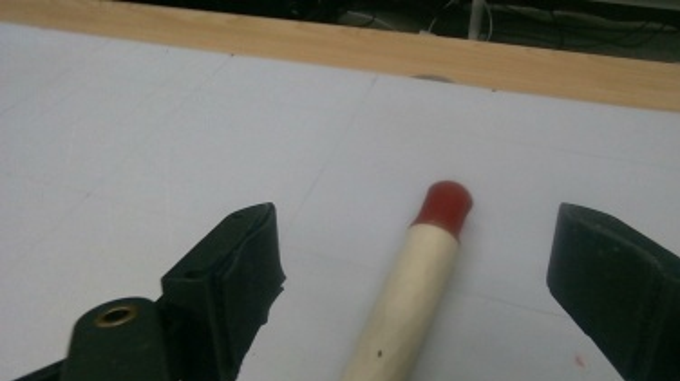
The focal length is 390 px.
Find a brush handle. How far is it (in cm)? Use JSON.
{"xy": [398, 307], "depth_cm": 14.1}
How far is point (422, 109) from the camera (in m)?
0.249
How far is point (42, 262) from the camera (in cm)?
18.9
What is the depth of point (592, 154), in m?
0.217
